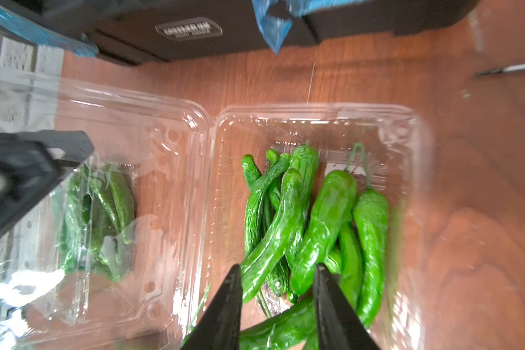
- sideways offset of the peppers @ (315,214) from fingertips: right: 19 millimeters
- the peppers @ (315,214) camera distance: 134 millimeters
